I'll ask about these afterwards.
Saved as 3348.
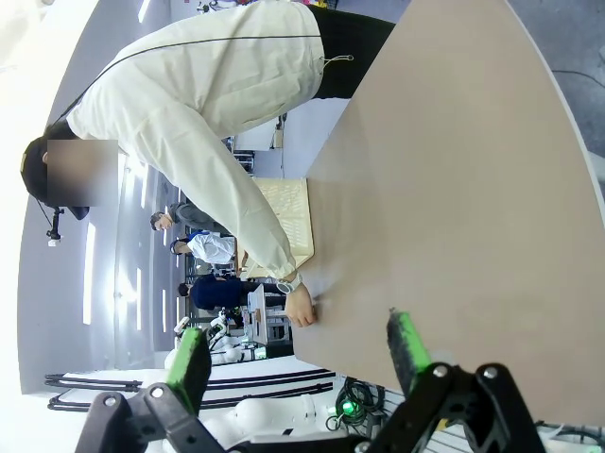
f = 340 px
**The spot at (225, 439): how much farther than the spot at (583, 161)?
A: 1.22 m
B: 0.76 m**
B

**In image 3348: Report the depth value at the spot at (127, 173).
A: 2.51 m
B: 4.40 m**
B

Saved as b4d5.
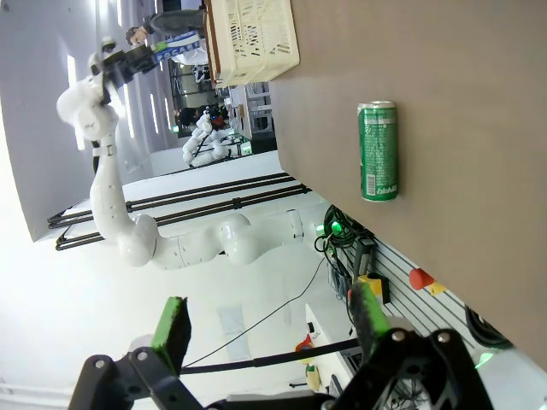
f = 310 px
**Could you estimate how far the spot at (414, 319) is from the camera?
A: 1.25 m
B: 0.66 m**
B

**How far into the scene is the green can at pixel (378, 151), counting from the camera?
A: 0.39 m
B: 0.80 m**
A

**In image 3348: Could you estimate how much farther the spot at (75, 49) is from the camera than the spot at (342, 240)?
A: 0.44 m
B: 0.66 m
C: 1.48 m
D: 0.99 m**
C

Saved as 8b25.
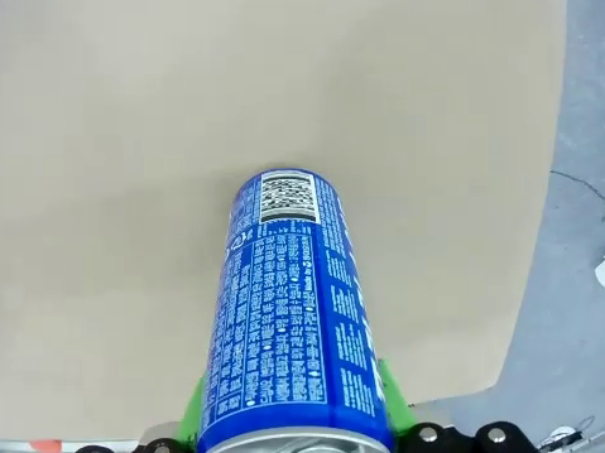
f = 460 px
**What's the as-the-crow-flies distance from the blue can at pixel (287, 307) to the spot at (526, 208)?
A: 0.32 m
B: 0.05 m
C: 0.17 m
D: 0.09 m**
C

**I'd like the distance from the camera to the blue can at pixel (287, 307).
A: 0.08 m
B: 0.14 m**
B

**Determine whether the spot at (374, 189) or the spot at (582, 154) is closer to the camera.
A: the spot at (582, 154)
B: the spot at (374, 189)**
B

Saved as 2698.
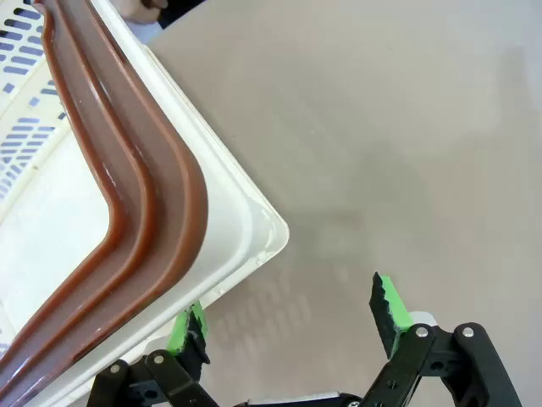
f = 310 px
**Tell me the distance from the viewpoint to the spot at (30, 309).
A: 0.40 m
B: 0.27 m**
B

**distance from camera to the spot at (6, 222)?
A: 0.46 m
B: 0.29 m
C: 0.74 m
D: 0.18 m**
B

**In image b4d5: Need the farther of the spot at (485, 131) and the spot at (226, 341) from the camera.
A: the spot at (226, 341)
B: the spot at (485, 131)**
A

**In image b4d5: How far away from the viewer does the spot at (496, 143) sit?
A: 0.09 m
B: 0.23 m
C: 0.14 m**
B

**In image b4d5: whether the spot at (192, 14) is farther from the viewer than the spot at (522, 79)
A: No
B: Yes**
B

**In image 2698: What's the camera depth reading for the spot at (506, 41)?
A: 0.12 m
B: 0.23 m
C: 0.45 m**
B

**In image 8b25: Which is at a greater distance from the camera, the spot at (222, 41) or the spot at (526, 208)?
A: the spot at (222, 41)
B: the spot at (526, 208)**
B

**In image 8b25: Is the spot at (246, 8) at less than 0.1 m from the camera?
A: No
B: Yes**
A

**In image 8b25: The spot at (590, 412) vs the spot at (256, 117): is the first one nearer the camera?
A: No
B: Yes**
A

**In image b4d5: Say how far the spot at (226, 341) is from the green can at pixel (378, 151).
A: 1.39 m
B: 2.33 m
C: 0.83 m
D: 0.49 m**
B

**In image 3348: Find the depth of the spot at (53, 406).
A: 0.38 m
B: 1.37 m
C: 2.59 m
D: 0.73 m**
B

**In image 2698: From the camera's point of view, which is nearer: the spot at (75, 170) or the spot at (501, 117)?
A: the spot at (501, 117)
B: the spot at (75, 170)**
A

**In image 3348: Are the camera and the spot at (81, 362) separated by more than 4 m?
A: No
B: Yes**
A

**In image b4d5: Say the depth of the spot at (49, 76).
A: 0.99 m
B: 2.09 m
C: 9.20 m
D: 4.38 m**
B

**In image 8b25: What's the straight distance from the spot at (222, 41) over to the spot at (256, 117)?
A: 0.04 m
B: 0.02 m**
A

